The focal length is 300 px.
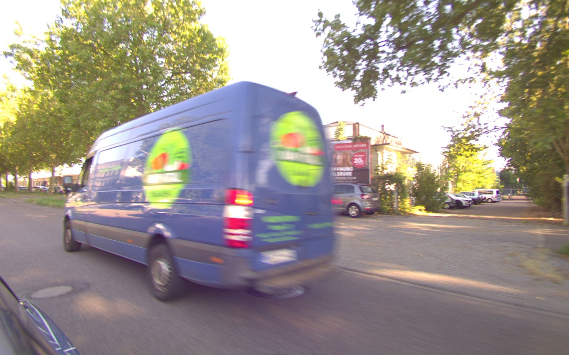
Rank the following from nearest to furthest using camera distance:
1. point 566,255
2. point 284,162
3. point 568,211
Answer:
1. point 284,162
2. point 566,255
3. point 568,211

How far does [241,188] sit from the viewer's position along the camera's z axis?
9.24 feet

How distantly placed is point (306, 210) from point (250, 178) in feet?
2.24

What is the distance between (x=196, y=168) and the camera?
336cm

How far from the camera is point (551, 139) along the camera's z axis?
9066mm

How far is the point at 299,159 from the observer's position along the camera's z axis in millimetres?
2407

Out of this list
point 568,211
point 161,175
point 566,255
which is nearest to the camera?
point 161,175

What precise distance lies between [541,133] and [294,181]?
11.2m

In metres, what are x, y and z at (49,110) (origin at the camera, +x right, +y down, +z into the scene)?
(-21.22, -5.95, 27.27)

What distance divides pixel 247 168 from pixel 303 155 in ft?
2.12

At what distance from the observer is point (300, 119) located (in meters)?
2.53

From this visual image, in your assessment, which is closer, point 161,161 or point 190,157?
point 190,157

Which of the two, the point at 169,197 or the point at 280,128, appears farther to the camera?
the point at 169,197

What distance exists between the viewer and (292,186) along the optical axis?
240cm

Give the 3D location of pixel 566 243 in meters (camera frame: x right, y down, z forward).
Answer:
(8.12, 1.85, 8.37)

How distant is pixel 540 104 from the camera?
9.63 m

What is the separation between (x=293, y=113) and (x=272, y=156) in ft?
1.35

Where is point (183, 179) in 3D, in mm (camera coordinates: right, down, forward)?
(-1142, 37, 3492)

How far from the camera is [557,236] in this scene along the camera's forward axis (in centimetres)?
950

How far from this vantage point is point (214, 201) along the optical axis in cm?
304

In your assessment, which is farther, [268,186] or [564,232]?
[564,232]

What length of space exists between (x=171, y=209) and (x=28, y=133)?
39.0 metres

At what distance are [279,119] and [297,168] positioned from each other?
0.53m
